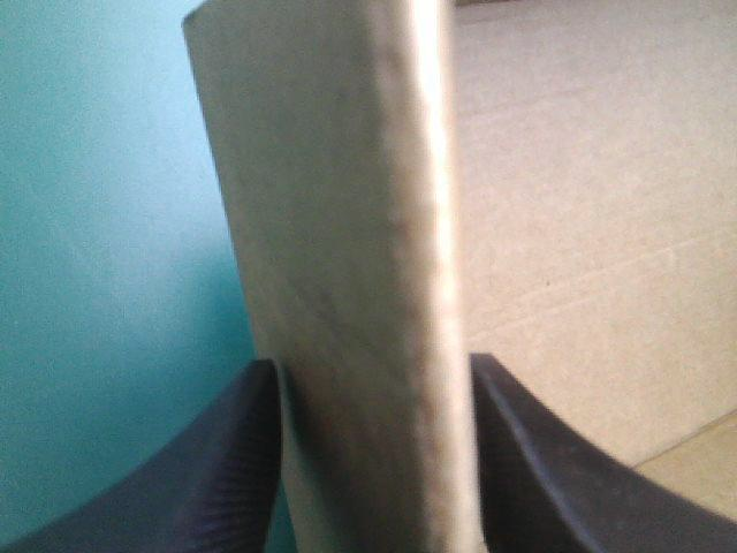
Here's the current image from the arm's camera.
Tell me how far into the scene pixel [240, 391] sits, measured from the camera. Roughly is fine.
0.10 m
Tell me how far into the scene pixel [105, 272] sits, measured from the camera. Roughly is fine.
0.26 m
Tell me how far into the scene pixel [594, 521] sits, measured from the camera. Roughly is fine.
0.06 m
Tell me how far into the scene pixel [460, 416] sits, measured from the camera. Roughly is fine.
0.08 m
